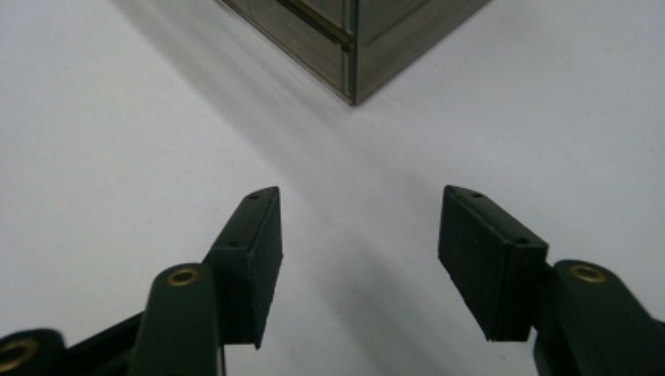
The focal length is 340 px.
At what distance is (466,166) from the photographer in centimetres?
14.7

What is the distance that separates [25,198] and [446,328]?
0.620 feet

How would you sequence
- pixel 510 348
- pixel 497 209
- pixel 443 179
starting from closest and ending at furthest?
pixel 497 209, pixel 510 348, pixel 443 179

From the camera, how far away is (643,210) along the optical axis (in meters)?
0.135

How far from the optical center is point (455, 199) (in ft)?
0.287

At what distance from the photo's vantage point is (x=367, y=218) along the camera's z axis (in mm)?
140

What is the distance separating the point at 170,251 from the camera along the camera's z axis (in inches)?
5.50

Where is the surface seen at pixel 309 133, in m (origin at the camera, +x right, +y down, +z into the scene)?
(-0.010, -0.025, 0.159)

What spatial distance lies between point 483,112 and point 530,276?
0.110 m

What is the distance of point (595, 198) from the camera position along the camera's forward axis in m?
0.138

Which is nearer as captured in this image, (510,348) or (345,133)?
(510,348)

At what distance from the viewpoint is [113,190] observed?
6.03 inches

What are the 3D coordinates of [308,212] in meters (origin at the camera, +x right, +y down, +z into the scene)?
(-0.010, 0.010, 0.143)

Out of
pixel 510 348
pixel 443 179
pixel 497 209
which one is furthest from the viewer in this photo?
pixel 443 179

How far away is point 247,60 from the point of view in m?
0.181

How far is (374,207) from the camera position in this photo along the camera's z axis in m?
0.142

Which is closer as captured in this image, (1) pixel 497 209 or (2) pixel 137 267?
(1) pixel 497 209

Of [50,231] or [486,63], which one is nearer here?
[50,231]

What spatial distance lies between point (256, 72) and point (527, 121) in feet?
0.439

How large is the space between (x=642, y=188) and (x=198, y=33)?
8.92 inches

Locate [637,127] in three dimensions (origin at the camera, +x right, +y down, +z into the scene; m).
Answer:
(0.136, -0.027, 0.150)

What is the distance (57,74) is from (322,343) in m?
0.197

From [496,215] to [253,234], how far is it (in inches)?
2.15
